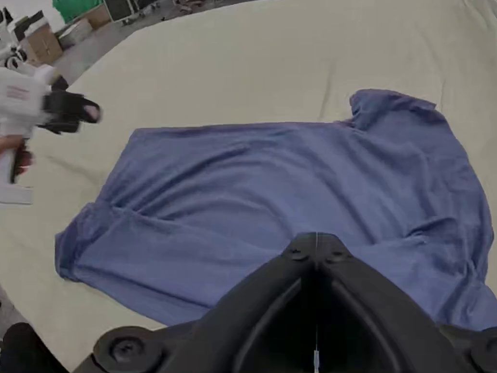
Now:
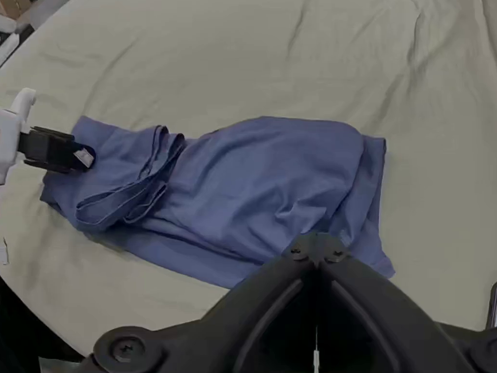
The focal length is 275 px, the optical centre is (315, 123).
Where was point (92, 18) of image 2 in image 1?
[123, 83]
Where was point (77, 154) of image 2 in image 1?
moved
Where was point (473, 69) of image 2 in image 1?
out of view
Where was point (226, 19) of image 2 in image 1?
[255, 95]
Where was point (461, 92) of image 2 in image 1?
[492, 166]
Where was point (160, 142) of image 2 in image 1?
moved
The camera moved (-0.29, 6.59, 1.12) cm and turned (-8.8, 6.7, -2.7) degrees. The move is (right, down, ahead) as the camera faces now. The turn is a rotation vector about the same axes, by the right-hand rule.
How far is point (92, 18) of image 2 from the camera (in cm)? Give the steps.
Match in image 1: (123, 83)
Lens distortion: too large to triangulate
Estimated depth ≈ 69.9 cm
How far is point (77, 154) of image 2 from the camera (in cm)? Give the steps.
Match in image 1: it moved, so can't triangulate
Estimated depth ≈ 28.7 cm
